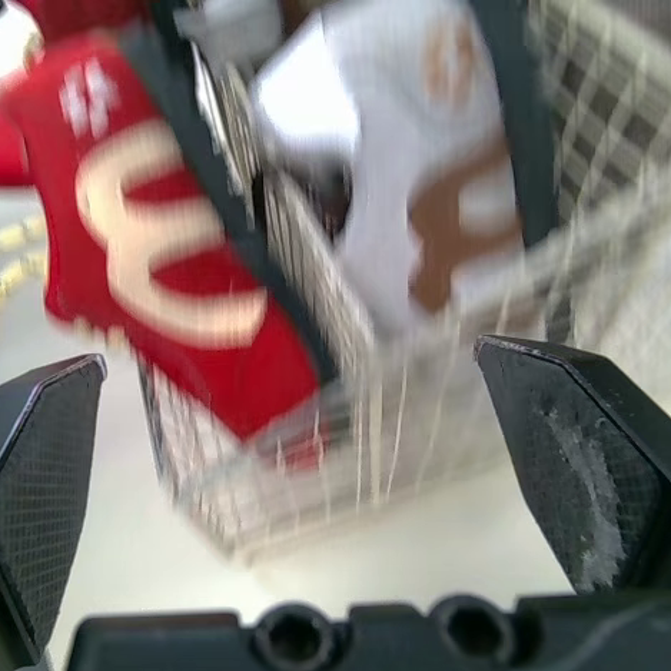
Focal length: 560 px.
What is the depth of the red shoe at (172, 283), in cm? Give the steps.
Real size: about 12.5 cm
Edge pixels: (36, 66), (261, 426)
Apparent size = sqrt((261 - 36)^2 + (426 - 66)^2) = 425 px
Distance = focal length * real size / apparent size = 560 * 12.5 / 425 = 16.5 cm
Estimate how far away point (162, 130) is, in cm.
15.2
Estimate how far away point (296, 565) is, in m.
0.25
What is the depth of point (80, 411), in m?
0.09
